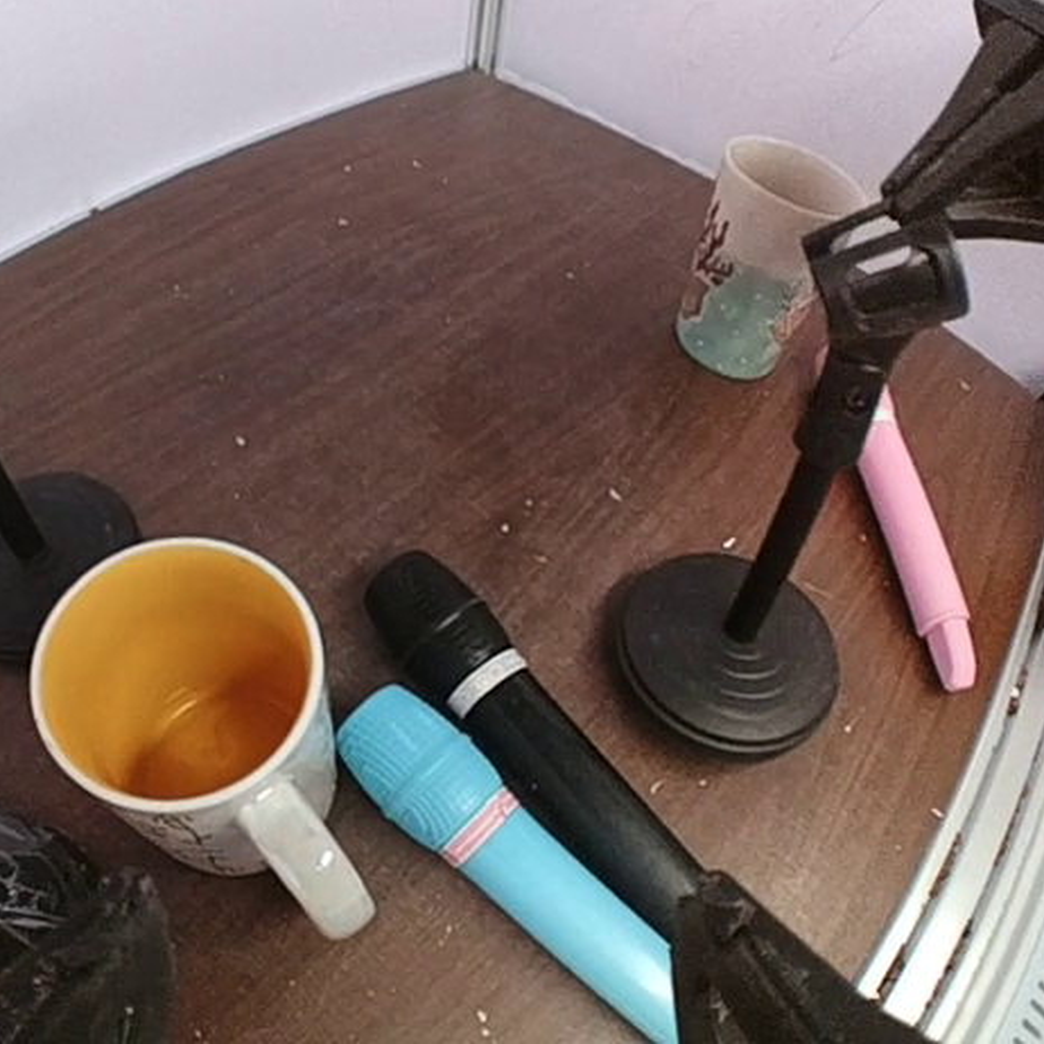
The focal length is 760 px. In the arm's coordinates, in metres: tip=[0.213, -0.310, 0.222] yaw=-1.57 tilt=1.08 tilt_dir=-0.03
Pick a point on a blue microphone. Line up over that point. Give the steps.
Blue microphone: at (428, 778)
Spot straight below the gripper: (392, 985)
Error right in the picture ≈ 0.011 m
Error up in the picture ≈ 0.075 m
Picture right, in the arm's axes = (cos(yaw), sin(yaw)) = (cos(-1.57), sin(-1.57)) = (0.001, -1.000)
Picture up, in the arm's axes = (-sin(yaw), cos(yaw)) = (1.000, 0.001)
Move = error right × picture right + error up × picture up = 0.011 × (0.001, -1.000) + 0.075 × (1.000, 0.001) = (0.075, -0.011) m
Target = tip + move = (0.213, -0.310) + (0.075, -0.011) = (0.288, -0.321) m
Length of the move = √(0.075² + (-0.011)²) = 0.076 m
Already lined up (within 0.02 m)? 0.076 ≥ 0.02, so no
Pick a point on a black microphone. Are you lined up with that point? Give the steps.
Black microphone: at (437, 627)
Spot straight below the gripper: (392, 985)
Error right in the picture ≈ 0.015 m
Error up in the picture ≈ 0.143 m
Picture right, in the arm's axes = (cos(yaw), sin(yaw)) = (cos(-1.57), sin(-1.57)) = (0.001, -1.000)
Picture up, in the arm's axes = (-sin(yaw), cos(yaw)) = (1.000, 0.001)
Move = error right × picture right + error up × picture up = 0.015 × (0.001, -1.000) + 0.143 × (1.000, 0.001) = (0.143, -0.015) m
Target = tip + move = (0.213, -0.310) + (0.143, -0.015) = (0.356, -0.325) m
Length of the move = √(0.143² + (-0.015)²) = 0.144 m
Lined up (within 0.02 m)? 0.144 ≥ 0.02, so no
